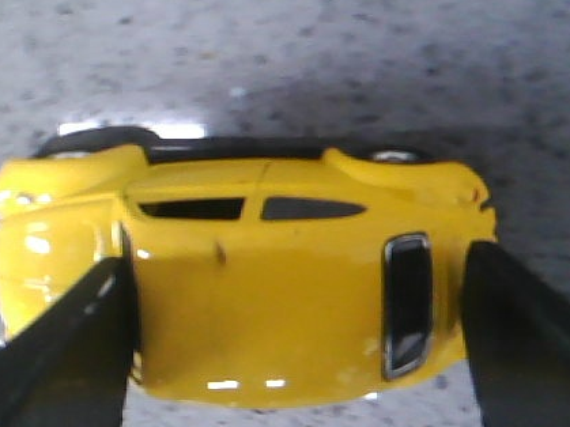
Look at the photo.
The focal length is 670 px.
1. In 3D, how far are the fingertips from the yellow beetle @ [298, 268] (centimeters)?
1.1 cm.
